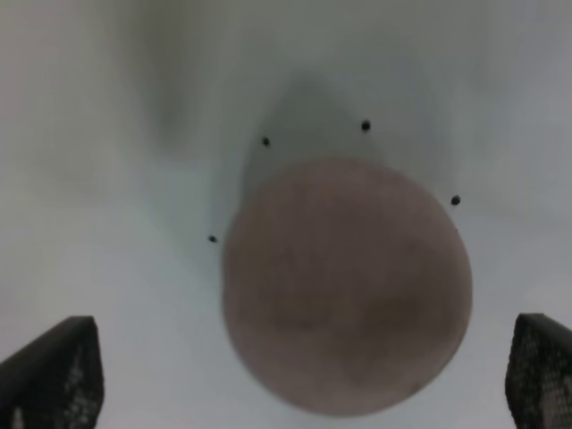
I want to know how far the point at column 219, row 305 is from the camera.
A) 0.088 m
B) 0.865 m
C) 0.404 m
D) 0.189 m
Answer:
D
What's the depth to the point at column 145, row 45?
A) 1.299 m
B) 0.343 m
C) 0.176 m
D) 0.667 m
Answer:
C
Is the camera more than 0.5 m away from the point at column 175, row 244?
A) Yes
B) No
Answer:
B
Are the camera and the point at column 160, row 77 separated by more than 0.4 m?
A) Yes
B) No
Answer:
B
